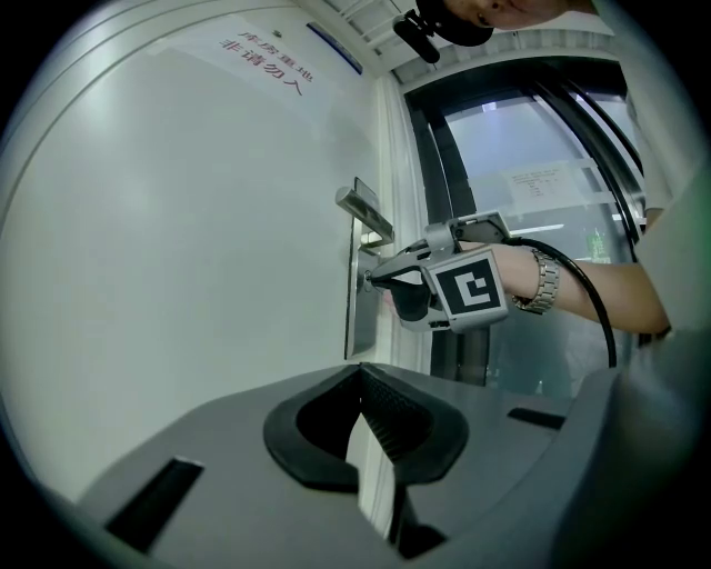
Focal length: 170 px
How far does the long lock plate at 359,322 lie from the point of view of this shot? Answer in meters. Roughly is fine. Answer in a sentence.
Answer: The distance between the lens and the long lock plate at 359,322 is 0.26m.
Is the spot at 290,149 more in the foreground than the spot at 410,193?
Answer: yes
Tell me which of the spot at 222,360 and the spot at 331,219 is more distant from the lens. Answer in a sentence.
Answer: Of the two, the spot at 222,360 and the spot at 331,219, the farther is the spot at 331,219.
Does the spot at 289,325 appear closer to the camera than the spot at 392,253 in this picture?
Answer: yes
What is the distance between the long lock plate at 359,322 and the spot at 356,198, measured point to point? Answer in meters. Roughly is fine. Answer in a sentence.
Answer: The real-world distance between the long lock plate at 359,322 and the spot at 356,198 is approximately 0.18m.
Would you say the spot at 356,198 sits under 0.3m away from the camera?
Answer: yes
